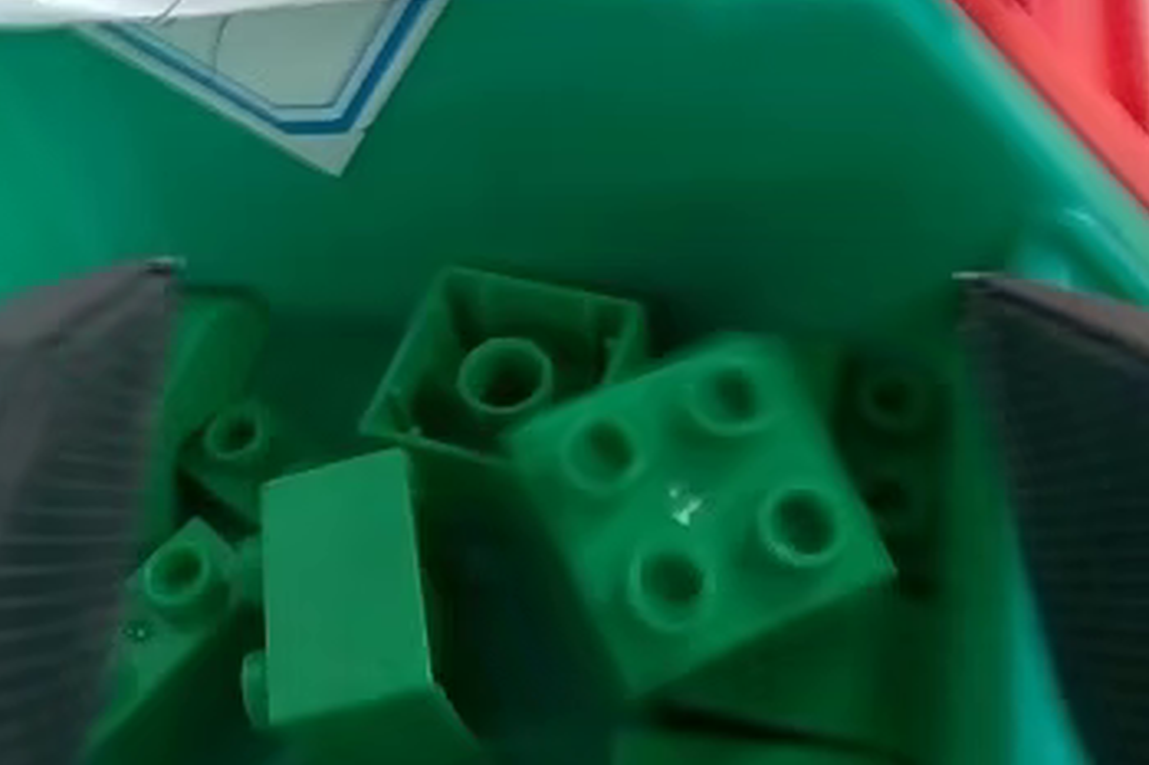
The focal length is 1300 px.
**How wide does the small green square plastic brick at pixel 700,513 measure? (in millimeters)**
34 mm

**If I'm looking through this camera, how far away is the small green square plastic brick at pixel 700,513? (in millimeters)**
150 mm

